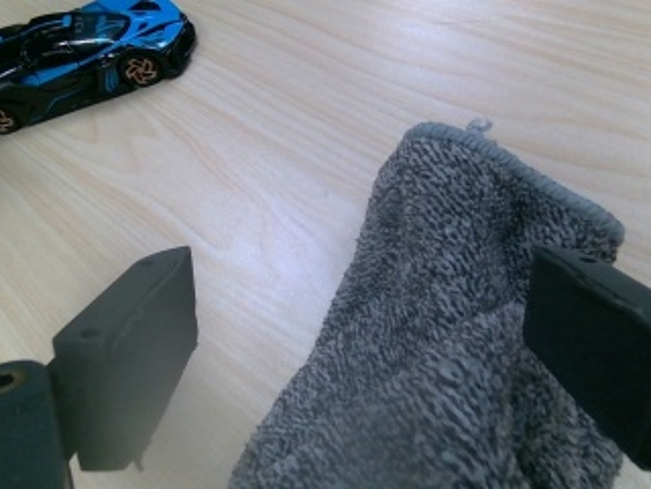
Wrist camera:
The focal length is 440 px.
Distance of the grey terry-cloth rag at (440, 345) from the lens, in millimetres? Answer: 103 millimetres
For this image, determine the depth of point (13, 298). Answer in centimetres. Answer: 20.1 centimetres
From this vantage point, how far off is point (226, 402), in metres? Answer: 0.161 metres
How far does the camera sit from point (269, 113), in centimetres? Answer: 23.1 centimetres
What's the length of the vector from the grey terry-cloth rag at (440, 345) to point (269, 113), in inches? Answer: 6.6 inches
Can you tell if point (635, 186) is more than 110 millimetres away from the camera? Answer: yes
